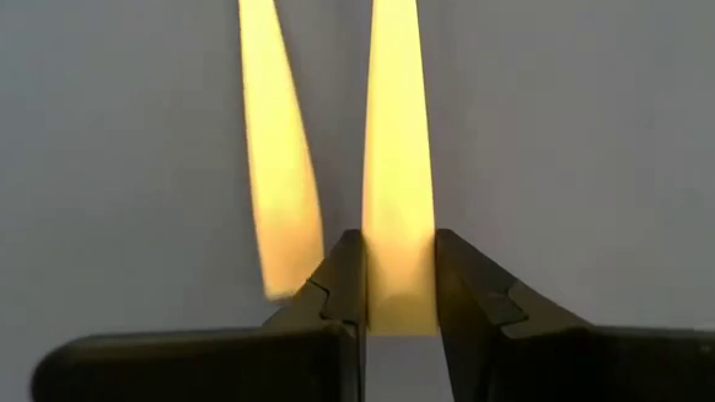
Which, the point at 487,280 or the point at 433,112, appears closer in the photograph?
the point at 487,280

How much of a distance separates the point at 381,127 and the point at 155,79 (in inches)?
3.11

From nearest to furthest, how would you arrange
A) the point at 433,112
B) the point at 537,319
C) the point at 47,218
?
1. the point at 537,319
2. the point at 47,218
3. the point at 433,112

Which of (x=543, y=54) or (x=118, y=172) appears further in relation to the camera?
(x=543, y=54)

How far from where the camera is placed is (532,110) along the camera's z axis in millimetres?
157

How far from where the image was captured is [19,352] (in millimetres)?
111

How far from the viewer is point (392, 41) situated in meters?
0.113

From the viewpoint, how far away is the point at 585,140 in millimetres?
159

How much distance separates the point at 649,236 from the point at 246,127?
0.523 ft

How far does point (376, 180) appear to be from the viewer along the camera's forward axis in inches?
4.16

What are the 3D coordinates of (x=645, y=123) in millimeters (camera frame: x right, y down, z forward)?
(121, -33, 166)

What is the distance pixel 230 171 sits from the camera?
0.429 ft

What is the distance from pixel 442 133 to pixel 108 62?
0.116m

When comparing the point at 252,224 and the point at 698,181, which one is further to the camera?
the point at 698,181

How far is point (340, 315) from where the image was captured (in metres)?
0.066

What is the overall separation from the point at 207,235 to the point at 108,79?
6.0cm

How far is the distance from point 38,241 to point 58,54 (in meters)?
0.060

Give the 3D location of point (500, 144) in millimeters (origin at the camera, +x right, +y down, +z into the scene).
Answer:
(54, -21, 151)

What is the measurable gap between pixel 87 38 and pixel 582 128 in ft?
0.600

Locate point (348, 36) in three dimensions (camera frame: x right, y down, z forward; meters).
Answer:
(-0.003, -0.061, 0.147)

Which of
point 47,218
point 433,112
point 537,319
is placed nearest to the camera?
point 537,319

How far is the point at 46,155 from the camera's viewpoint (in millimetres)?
121

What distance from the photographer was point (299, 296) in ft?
0.238
